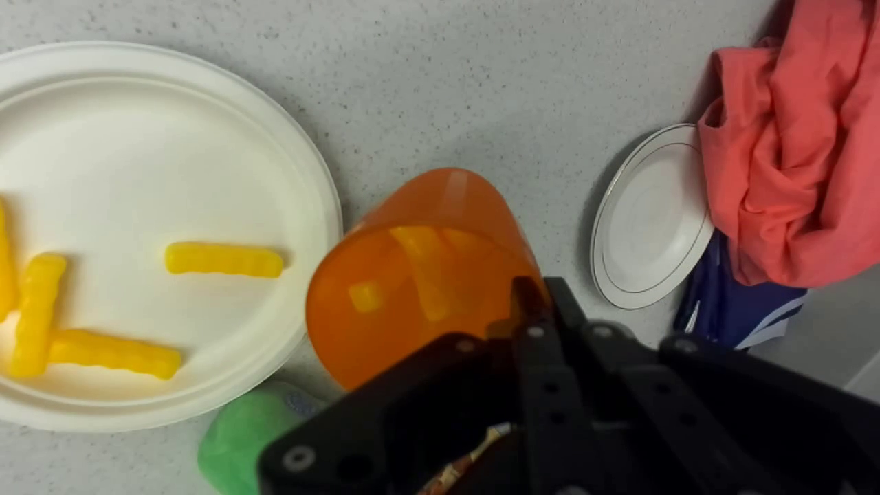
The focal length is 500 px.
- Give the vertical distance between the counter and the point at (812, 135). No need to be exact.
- 0.04 m
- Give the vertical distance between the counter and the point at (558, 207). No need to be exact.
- 0.00 m
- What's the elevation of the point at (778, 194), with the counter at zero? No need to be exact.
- 0.04 m
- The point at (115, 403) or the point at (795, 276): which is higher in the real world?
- the point at (795, 276)
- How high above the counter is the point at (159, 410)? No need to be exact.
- 0.02 m
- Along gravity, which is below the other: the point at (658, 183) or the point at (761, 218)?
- the point at (658, 183)
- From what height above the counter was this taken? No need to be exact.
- 0.26 m
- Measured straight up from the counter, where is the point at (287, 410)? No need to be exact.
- 0.03 m
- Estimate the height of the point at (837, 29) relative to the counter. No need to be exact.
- 0.02 m
